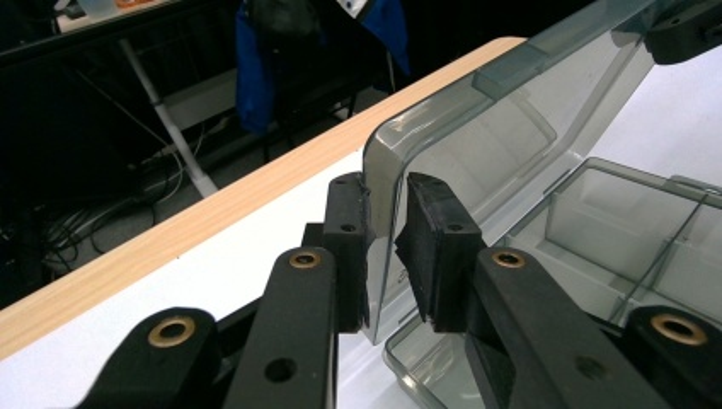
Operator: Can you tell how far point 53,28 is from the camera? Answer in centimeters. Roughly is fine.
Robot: 116 centimeters.
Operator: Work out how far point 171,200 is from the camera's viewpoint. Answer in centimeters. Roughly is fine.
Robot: 158 centimeters.
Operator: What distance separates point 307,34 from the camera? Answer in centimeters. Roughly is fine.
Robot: 78 centimeters.
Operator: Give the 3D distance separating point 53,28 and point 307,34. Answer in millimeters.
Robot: 957 millimeters.
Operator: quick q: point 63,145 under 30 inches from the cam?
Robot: No.
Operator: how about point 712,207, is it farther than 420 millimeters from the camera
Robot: No.
